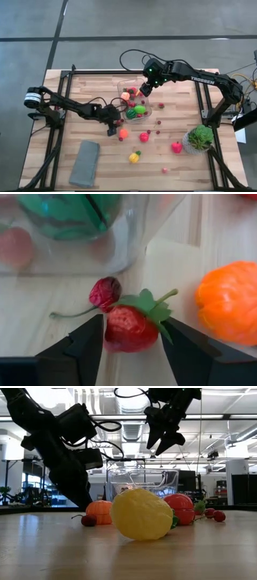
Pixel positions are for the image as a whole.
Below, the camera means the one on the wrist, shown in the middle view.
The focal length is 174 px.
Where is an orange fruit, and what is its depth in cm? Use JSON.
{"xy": [243, 303], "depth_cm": 9.5}
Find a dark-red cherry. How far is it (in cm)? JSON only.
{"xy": [104, 292], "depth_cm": 11.1}
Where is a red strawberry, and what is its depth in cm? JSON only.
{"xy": [128, 329], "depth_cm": 9.2}
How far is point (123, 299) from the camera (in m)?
0.10
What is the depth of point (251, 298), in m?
0.09
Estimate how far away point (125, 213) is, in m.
0.14
